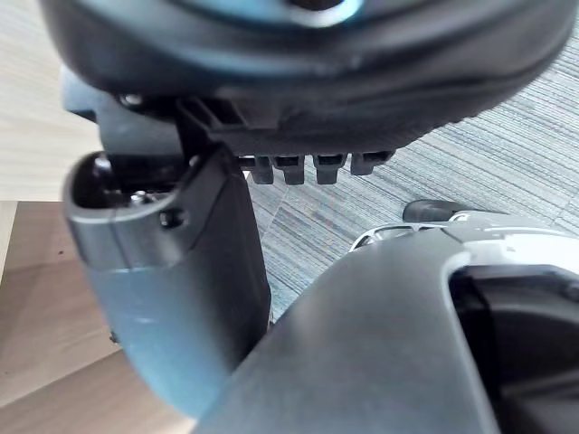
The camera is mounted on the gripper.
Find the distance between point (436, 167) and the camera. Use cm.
About 56.9 centimetres from the camera.
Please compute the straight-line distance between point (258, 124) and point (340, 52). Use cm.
Best guess: 2.5 centimetres.
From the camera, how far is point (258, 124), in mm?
It's about 63 millimetres away.
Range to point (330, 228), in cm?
I'd say 65.8 centimetres.
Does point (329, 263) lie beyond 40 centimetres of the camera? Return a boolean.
true
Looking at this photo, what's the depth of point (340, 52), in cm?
I'd say 4.5 centimetres.
